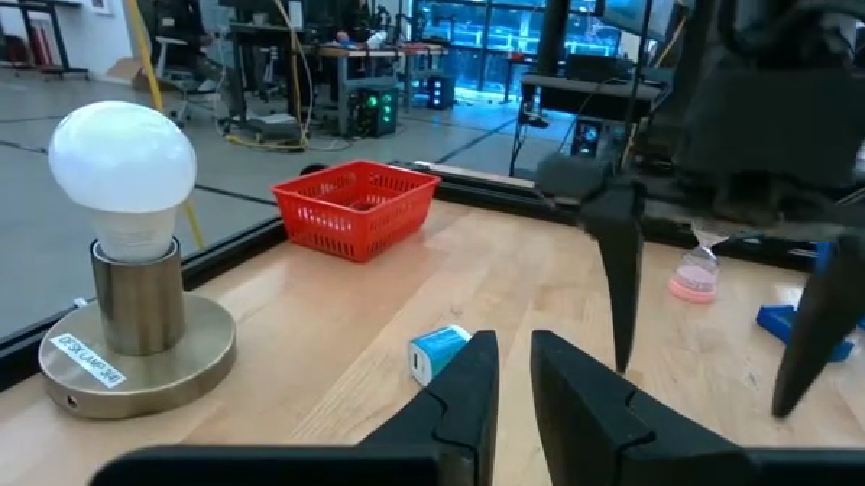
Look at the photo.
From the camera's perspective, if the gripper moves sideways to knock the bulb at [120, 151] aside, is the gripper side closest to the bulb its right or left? left
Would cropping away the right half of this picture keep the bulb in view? yes
